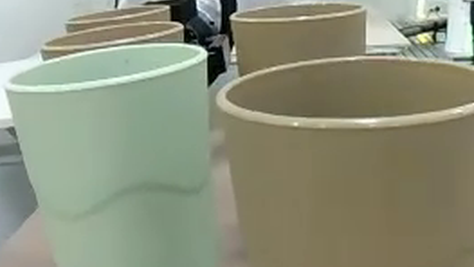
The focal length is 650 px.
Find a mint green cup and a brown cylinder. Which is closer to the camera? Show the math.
Mint green cup: pixel (112, 123), depth ≈ 24.0 cm
Brown cylinder: pixel (292, 33), depth ≈ 37.1 cm
Compare the depths: 24.0 < 37.1
Closer: mint green cup
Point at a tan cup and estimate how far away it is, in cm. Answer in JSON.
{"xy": [364, 159], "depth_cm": 15.9}
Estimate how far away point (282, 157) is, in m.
0.167
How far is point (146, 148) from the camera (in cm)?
24.9
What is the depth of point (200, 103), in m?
0.268
